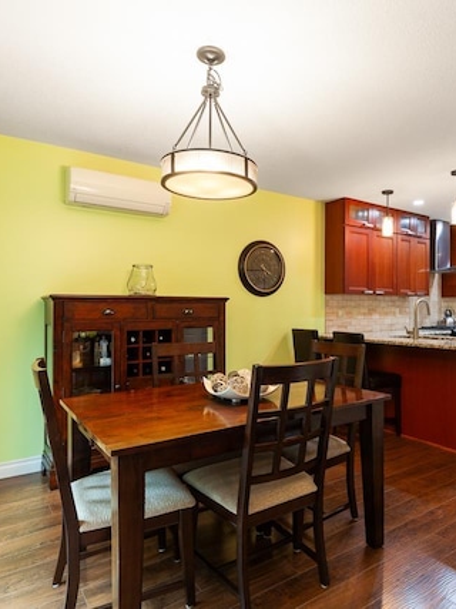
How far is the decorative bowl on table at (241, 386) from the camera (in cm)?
212.7
